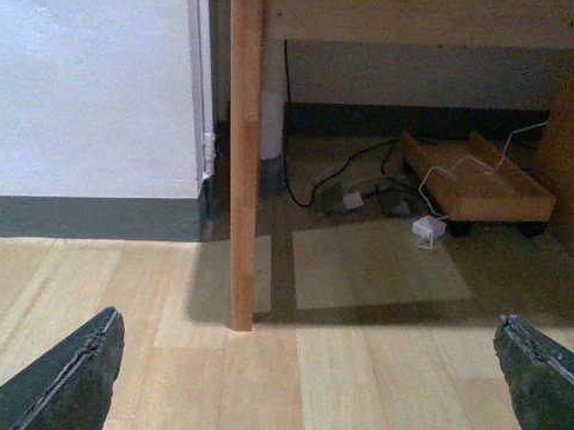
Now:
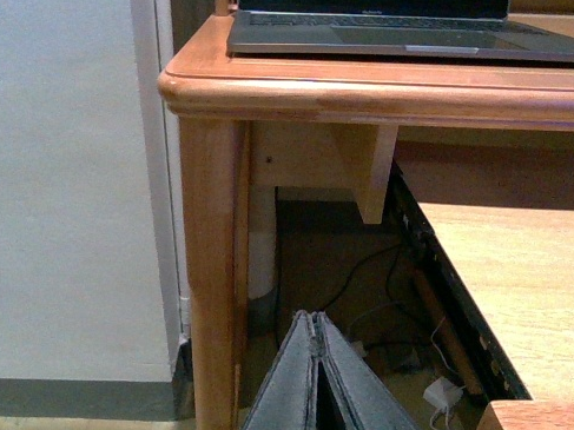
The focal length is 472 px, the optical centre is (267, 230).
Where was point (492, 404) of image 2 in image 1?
moved
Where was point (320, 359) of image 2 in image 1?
on the gripper
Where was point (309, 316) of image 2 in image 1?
on the gripper
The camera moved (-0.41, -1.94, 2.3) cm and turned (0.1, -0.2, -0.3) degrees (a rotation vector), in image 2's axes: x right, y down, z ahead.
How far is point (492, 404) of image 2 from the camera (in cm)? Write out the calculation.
Match in image 1: it moved, so can't triangulate
Estimated depth: about 15.1 cm
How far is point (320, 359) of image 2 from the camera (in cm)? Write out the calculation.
Match in image 1: it moves with the camera, so can't triangulate
Estimated depth: about 8.3 cm
